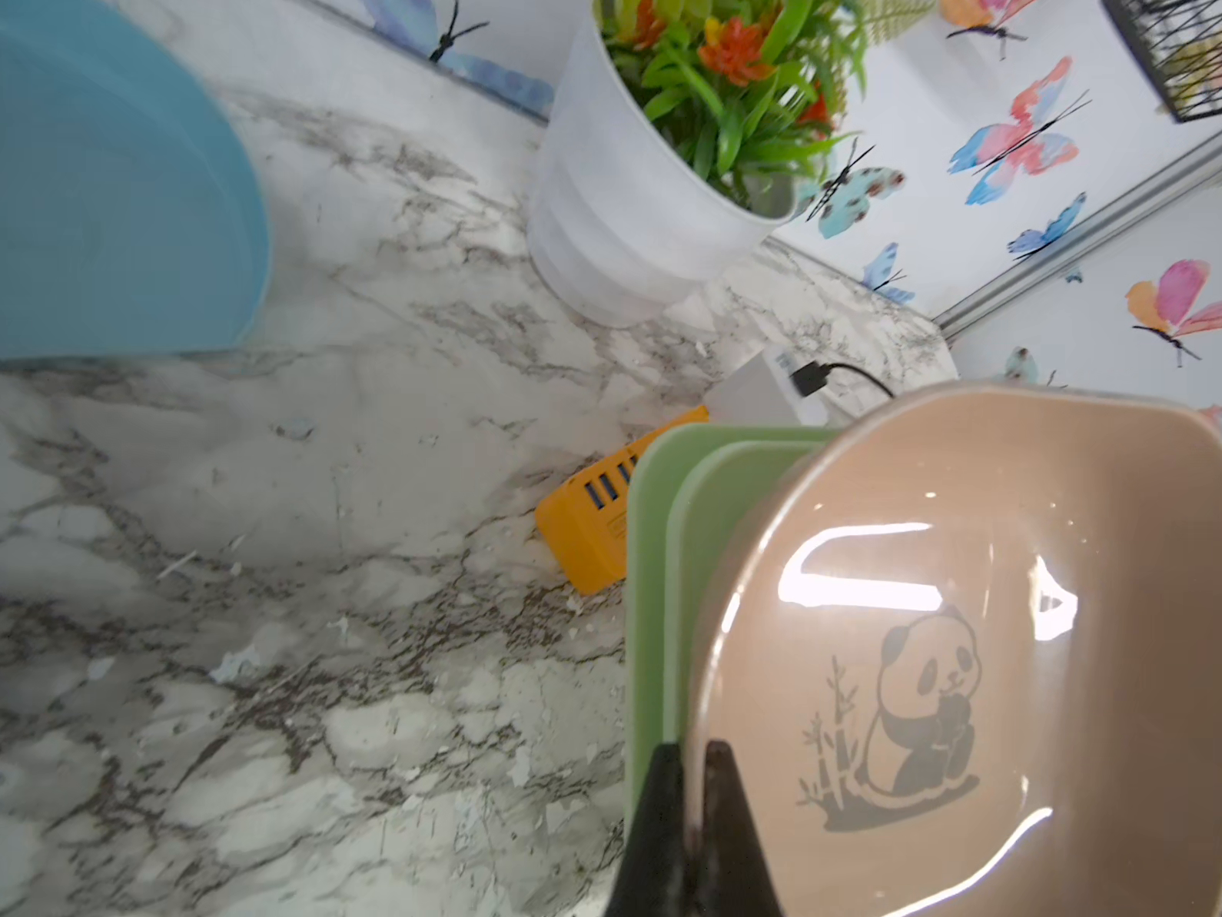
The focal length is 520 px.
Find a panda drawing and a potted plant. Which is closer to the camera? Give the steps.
Panda drawing: pixel (920, 738), depth ≈ 13.2 cm
Potted plant: pixel (699, 98), depth ≈ 21.4 cm
Depths: 13.2 < 21.4
Closer: panda drawing
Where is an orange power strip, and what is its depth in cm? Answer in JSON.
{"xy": [582, 513], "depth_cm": 22.7}
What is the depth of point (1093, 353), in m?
0.66
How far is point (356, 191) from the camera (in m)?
0.25
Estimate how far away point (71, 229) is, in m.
0.17
